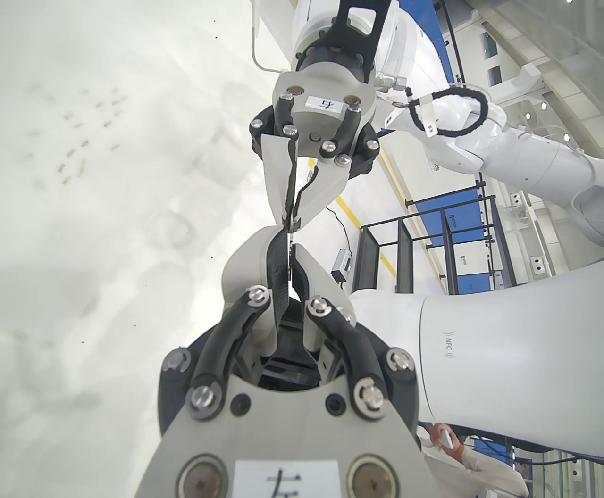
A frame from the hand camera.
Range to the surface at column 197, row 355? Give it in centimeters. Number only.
7.7
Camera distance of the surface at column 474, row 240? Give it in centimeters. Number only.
328.9
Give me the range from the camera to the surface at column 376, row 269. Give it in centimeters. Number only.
221.1
